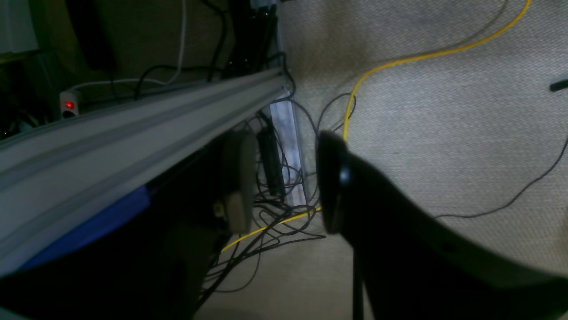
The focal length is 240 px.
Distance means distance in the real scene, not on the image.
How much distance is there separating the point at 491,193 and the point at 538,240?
0.587 feet

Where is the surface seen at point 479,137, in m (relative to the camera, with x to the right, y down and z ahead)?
(0.440, -0.052, 0.545)

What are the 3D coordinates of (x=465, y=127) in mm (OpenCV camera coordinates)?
(407, -74, 545)

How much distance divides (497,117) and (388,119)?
8.68 inches

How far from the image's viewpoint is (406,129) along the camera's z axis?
1.902 ft

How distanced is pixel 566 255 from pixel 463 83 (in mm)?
514

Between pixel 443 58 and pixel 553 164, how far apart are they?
1.123ft

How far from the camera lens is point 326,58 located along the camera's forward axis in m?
0.571

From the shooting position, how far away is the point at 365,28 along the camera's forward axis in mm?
529

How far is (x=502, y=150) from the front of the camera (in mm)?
543

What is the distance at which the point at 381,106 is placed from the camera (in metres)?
0.575

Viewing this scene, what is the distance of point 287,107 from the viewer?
62.0 centimetres

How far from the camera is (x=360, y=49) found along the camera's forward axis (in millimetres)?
546

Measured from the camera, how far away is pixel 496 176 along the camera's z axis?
1.855 feet

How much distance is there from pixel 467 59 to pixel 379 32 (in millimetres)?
188

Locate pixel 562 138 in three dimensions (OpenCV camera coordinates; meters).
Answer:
(0.590, -0.047, 0.506)

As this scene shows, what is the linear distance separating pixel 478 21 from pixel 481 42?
0.040 metres

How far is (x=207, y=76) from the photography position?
26.66 inches
